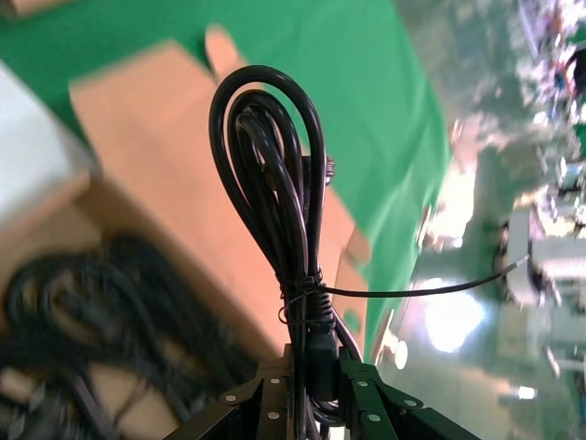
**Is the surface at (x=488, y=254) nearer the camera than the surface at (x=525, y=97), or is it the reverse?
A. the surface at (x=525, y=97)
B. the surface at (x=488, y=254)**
B. the surface at (x=488, y=254)

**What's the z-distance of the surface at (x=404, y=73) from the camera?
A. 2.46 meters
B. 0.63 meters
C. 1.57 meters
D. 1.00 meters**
B. 0.63 meters

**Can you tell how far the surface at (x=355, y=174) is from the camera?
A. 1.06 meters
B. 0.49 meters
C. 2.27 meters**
B. 0.49 meters

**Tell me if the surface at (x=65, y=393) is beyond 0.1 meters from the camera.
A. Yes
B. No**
A. Yes

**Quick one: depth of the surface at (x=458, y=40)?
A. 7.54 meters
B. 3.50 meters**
B. 3.50 meters

